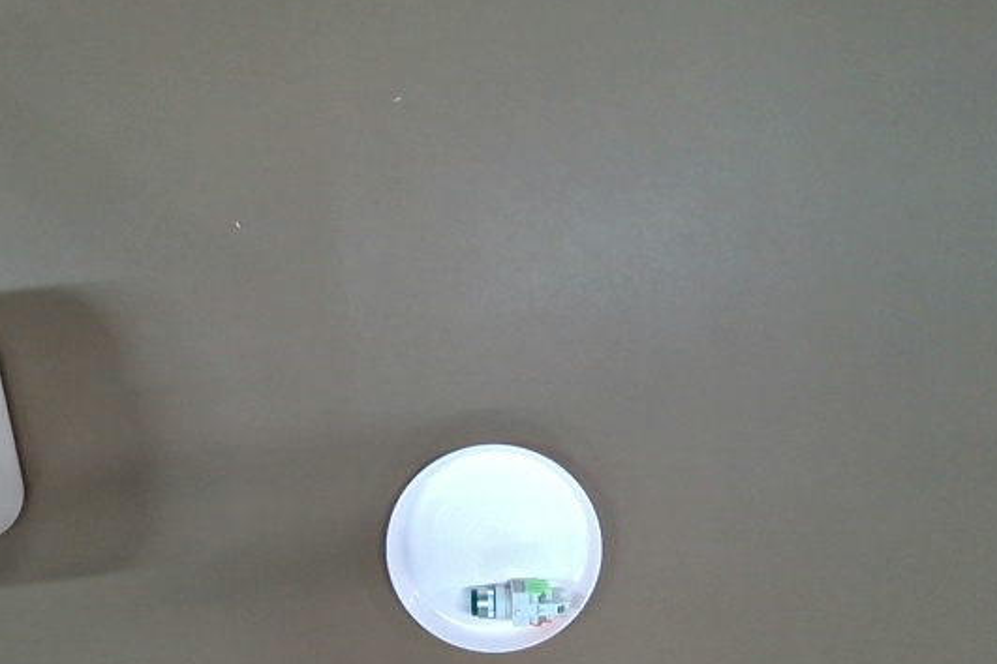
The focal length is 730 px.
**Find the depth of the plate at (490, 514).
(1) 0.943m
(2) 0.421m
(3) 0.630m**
(3)

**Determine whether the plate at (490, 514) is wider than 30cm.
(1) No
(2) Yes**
(1)

